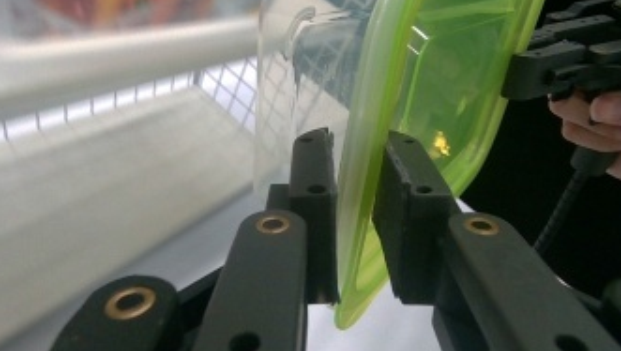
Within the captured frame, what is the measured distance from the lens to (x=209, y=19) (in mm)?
241

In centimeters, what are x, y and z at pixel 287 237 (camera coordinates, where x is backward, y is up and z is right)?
(-7.3, -1.1, -0.4)

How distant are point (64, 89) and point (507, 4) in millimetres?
196

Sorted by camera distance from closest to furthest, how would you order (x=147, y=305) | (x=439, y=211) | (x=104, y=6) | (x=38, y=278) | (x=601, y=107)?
(x=147, y=305), (x=439, y=211), (x=104, y=6), (x=601, y=107), (x=38, y=278)

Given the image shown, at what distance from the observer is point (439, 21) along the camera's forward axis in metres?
0.169

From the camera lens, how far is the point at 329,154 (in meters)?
0.103

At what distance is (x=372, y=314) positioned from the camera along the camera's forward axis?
40.7 centimetres

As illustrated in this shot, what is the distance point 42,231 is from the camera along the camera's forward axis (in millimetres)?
319

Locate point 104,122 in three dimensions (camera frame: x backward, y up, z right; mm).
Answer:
(-412, 52, -205)

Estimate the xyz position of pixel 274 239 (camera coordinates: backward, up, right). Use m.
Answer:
(-0.072, -0.011, -0.006)

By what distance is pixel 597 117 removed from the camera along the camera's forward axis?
0.217 metres

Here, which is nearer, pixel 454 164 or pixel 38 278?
pixel 454 164

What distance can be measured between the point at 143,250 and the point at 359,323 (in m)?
0.209

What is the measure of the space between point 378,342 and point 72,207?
0.975ft

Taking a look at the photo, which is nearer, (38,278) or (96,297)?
(96,297)

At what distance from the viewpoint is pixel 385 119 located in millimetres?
101

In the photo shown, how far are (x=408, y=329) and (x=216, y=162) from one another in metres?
0.264

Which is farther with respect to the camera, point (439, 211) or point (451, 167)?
point (451, 167)

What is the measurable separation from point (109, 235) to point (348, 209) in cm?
28.9

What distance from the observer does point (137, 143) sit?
0.413 m

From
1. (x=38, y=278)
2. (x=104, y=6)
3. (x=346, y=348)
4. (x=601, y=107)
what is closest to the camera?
(x=104, y=6)

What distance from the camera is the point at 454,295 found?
0.254 feet

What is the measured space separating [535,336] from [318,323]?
34.5 cm
